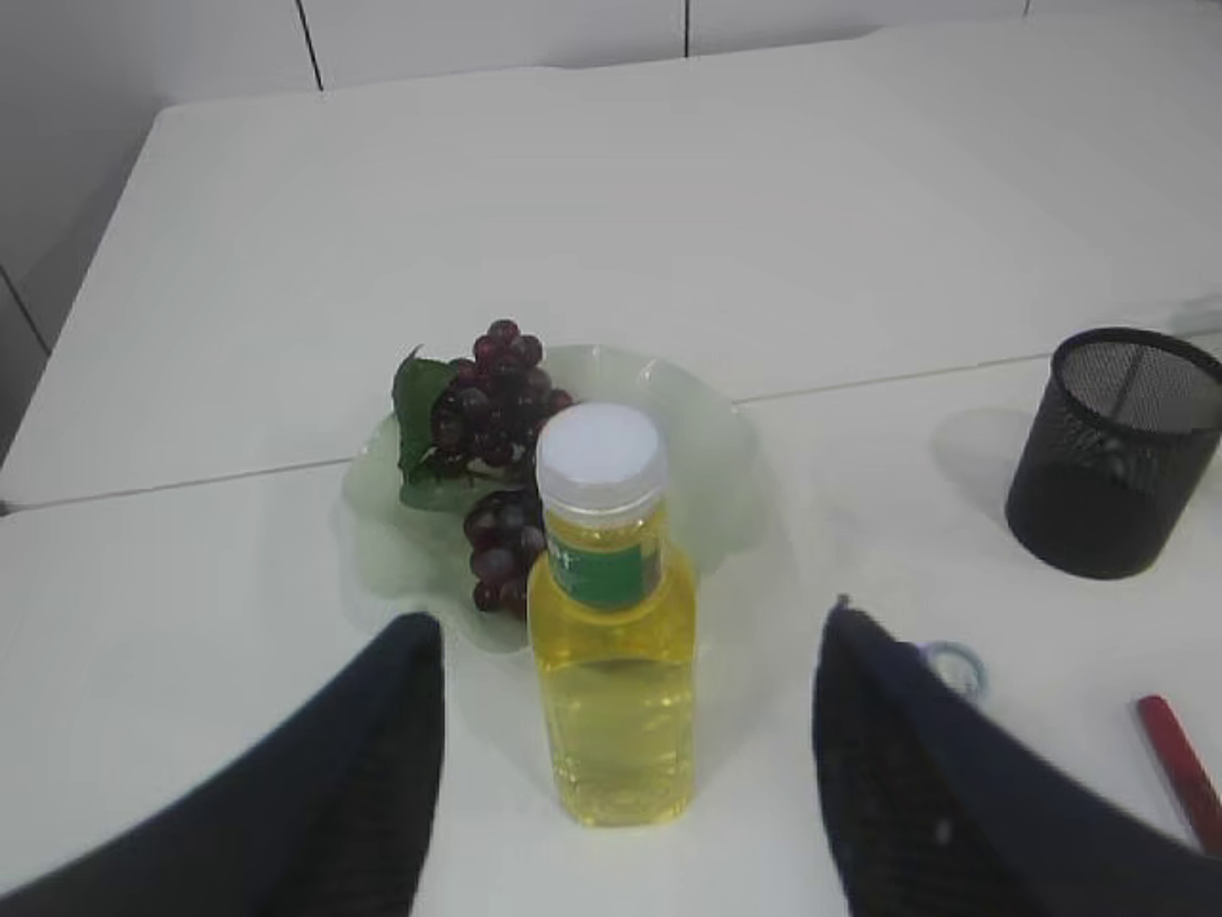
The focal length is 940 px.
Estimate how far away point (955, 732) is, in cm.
8.8
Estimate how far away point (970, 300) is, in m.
0.67
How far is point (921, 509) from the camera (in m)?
0.53
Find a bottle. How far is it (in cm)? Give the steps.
Pixel: (613, 587)
Endpoints: (527, 614), (694, 614)
Span in the image = 694 − 527 = 167 px
Real span ≈ 5.8 cm
Depth = focal length × real span / span in the image = 940 × 5.8 / 167 = 32.6 cm
